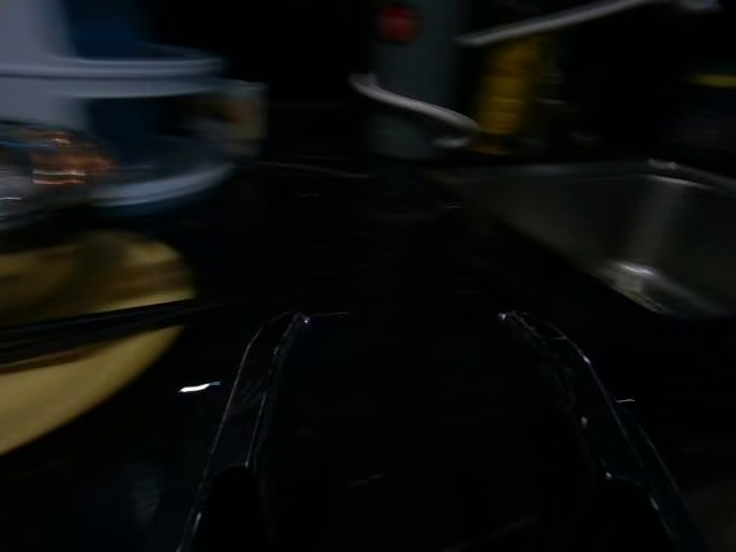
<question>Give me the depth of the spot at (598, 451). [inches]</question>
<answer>2.6</answer>
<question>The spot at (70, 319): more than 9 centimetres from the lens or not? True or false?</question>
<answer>true</answer>
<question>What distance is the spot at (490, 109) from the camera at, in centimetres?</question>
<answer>68.5</answer>
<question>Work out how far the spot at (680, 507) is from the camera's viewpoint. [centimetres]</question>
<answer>6.1</answer>
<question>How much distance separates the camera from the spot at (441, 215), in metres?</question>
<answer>0.455</answer>
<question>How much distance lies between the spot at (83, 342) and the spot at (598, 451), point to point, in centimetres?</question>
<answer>22.1</answer>
